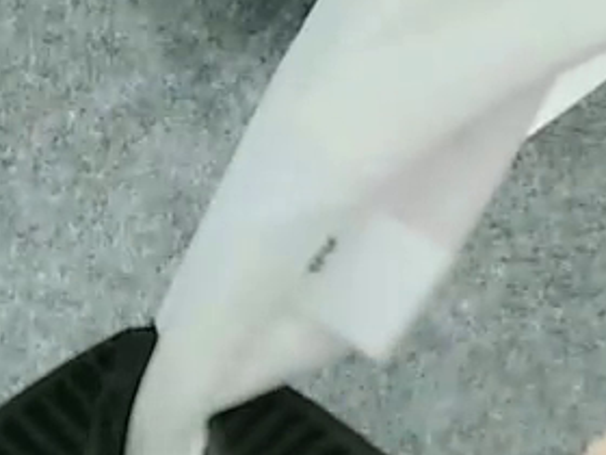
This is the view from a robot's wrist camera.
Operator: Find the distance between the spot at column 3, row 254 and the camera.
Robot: approx. 20.7 centimeters
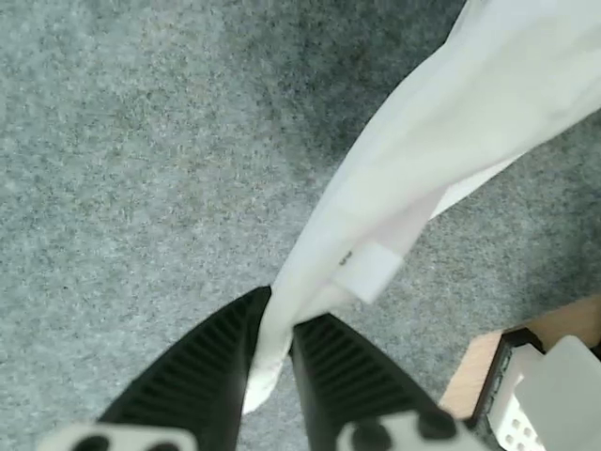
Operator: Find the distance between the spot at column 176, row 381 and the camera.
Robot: approx. 9.1 centimeters
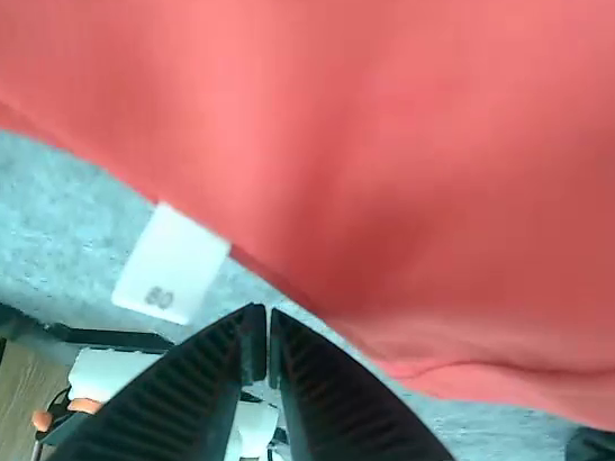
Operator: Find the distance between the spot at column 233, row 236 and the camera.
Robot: approx. 14.2 centimeters
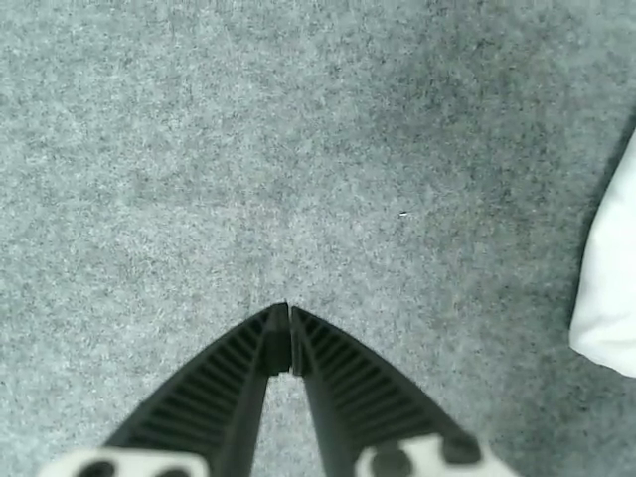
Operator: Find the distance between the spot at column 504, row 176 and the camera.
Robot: approx. 22.6 centimeters
